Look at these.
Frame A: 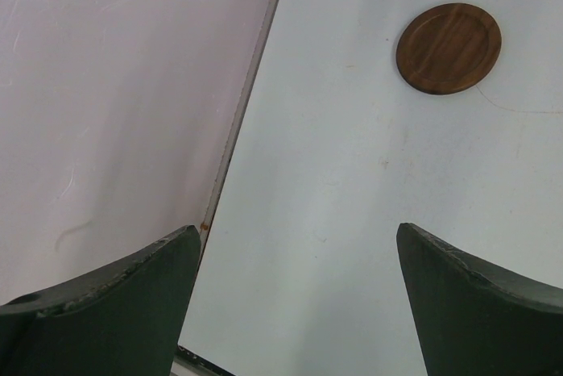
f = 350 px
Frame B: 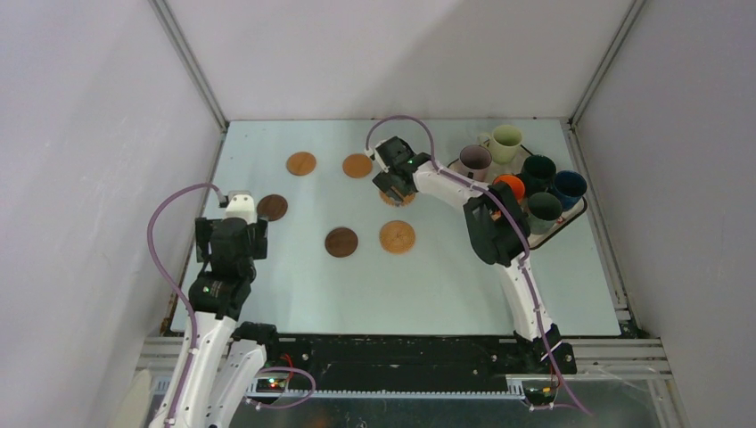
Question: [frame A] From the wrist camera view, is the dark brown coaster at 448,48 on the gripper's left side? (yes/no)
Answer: no

